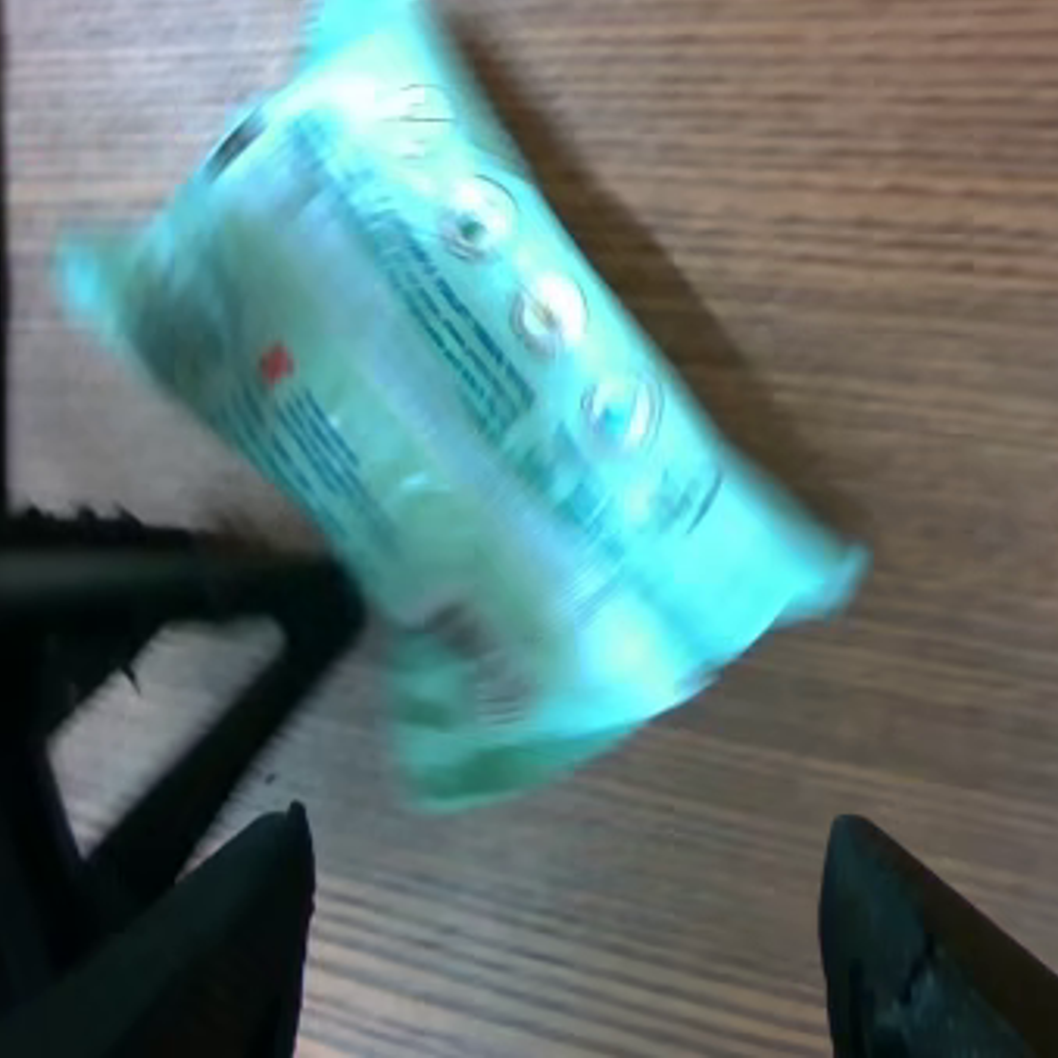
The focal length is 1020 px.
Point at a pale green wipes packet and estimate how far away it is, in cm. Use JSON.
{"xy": [357, 294], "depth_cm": 16.5}
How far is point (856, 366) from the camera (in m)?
0.16
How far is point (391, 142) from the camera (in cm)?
16.1
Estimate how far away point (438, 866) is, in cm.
20.1
